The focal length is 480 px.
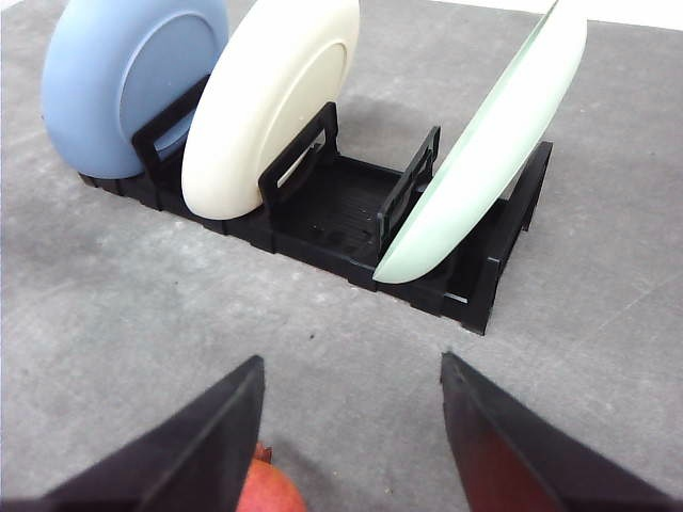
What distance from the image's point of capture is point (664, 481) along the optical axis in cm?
26.6

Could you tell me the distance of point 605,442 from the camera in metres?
0.282

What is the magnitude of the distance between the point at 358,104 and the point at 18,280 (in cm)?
36.4

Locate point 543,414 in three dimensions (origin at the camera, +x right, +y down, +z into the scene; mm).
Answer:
(118, 98, 296)

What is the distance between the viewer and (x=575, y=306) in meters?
0.342

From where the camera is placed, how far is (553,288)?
1.160ft

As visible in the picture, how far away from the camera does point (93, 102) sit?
1.117 ft

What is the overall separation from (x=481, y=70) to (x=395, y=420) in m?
0.418

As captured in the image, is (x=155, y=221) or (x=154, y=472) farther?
(x=155, y=221)

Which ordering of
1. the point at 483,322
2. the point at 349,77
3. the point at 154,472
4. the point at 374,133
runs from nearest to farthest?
the point at 154,472, the point at 483,322, the point at 374,133, the point at 349,77

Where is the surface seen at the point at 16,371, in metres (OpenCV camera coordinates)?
(-0.240, 0.084, 0.347)

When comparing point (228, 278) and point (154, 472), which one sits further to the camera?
point (228, 278)

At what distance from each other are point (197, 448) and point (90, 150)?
35.8 centimetres

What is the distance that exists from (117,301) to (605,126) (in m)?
0.465

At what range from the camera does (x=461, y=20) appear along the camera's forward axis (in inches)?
24.88

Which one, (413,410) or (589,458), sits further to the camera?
(413,410)

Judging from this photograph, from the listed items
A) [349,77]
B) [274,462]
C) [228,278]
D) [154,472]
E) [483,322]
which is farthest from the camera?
[349,77]

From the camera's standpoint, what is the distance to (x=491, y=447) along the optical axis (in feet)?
0.291

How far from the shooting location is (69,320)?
0.372m

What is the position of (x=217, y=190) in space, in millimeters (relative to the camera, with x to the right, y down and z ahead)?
(-89, -43, 323)

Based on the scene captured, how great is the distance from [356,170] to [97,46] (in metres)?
0.218

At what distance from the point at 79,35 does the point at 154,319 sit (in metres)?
0.199

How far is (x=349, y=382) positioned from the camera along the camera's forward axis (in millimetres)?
321
